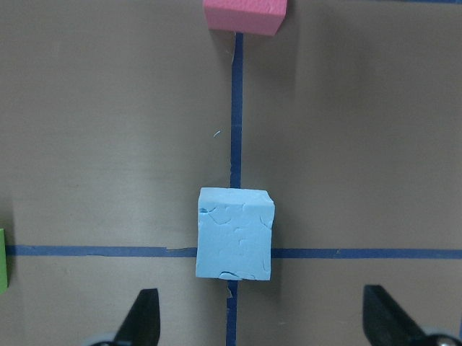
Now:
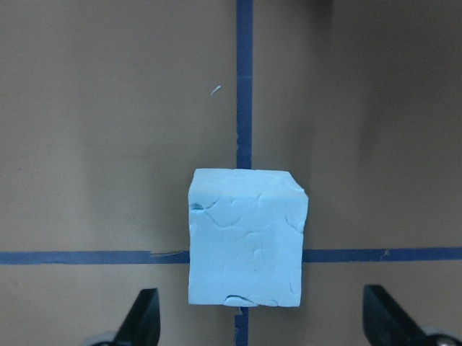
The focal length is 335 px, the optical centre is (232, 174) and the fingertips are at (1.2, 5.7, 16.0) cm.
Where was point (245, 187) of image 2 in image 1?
[235, 199]
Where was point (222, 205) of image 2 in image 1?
[219, 209]
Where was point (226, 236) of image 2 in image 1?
[221, 230]
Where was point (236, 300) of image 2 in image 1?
[227, 275]
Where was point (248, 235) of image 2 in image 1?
[236, 230]
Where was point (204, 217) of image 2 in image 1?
[208, 217]
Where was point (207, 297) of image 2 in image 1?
[208, 272]
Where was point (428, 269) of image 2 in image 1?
[369, 265]
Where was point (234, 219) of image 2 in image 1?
[227, 219]
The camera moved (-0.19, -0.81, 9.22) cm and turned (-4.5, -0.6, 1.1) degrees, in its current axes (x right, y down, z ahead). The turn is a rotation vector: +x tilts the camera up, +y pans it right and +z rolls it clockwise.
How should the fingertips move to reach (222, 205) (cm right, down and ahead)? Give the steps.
Match in image 1: (219, 209)
Lens distortion: small
Corrected for the turn = (219, 209) rotated by (4.5, 0.6, -1.1) degrees = (223, 183)
Parallax in y = 183 − 205 = -22 px
Pixels from centre = 183 − 174 = 9 px
Depth = (focal length × move down − pixels from centre × move ahead) / parallax = (335 × (-0.81) − 9 × 9.22) / (-22) = (-271.35 − 82.98) / (-22) = -354.33 / (-22) = 16.1 cm
Right of the camera = (x − centre x) × depth / focal length = (222 − 232) × 16.1 / 335 = -0.5 cm
Down from the camera = (y − centre y) × depth / focal length = (205 − 174) × 16.1 / 335 = 1.5 cm
From the fingertips = (right, down, depth) − fingertips = (-0.5, 1.5, 16.1) − (1.2, 5.7, 16.0) = (-1.7, -4.2, 0.1) cm
Between the fingers? no
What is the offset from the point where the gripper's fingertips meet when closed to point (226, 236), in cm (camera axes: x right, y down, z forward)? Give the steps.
Match in image 1: (221, 230)
Lens distortion: small
Corrected for the turn = (221, 230) rotated by (4.5, 0.6, -1.1) degrees = (225, 203)
Parallax in y = 203 − 236 = -33 px
Pixels from centre = 203 − 174 = 29 px
Depth = (focal length × move down − pixels from centre × move ahead) / parallax = (335 × (-0.81) − 29 × 9.22) / (-33) = (-271.35 − 267.38) / (-33) = -538.73 / (-33) = 16.3 cm
Right of the camera = (x − centre x) × depth / focal length = (226 − 232) × 16.3 / 335 = -0.3 cm
Down from the camera = (y − centre y) × depth / focal length = (236 − 174) × 16.3 / 335 = 3.0 cm
From the fingertips = (right, down, depth) − fingertips = (-0.3, 3.0, 16.3) − (1.2, 5.7, 16.0) = (-1.5, -2.7, 0.3) cm
Between the fingers? no
